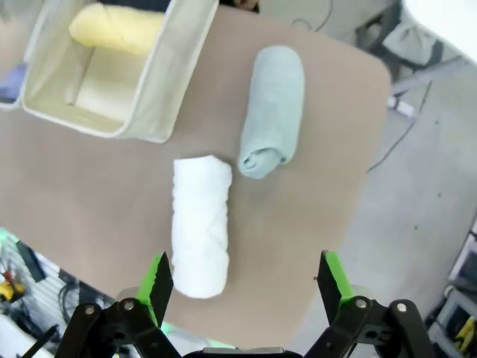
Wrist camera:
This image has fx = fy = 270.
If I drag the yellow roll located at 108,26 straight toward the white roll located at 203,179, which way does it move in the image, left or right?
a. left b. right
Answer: b. right
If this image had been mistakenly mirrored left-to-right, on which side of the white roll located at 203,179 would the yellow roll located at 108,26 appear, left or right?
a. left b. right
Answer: b. right
